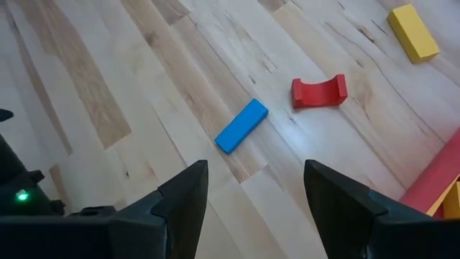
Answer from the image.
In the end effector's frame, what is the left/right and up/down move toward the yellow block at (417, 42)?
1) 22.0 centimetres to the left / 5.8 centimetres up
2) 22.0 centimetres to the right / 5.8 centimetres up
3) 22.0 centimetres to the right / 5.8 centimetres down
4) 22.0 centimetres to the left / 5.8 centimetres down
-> 2
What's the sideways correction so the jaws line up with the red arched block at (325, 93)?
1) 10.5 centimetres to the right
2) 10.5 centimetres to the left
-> 1
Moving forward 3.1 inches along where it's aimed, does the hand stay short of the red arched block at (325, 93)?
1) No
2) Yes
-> 2
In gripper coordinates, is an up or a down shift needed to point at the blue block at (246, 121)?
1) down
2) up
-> 1
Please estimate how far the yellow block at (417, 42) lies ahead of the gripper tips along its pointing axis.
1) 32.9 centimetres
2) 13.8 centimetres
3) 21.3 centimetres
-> 3
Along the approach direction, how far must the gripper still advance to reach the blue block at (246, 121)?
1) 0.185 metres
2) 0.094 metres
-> 1
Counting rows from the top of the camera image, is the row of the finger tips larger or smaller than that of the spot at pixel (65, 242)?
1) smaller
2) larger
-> 1
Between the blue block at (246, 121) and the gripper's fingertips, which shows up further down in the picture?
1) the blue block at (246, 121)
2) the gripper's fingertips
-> 2
